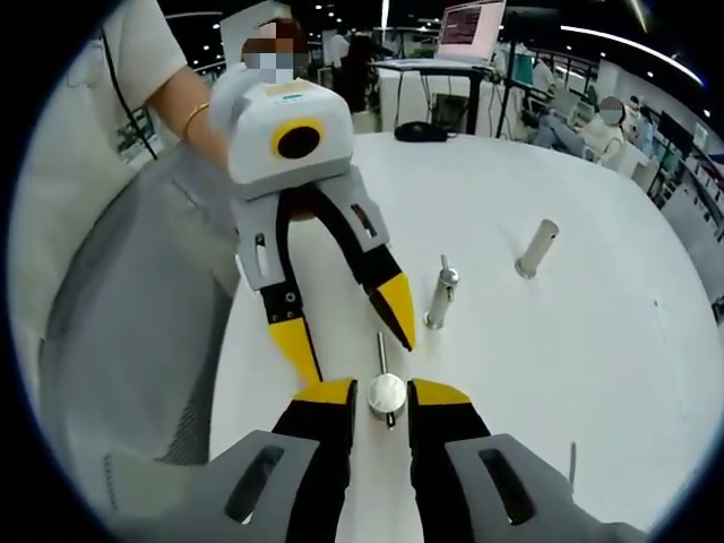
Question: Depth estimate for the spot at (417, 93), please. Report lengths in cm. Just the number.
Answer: 149.0

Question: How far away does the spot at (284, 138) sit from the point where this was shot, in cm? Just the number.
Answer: 9.7

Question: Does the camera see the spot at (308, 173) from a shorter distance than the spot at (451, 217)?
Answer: yes

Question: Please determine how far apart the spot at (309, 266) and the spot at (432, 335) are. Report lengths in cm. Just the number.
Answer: 13.7

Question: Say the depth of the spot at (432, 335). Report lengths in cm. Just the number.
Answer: 18.7

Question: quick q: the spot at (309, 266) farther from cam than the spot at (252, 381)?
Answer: yes

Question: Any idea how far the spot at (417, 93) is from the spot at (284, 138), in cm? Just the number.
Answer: 200.9

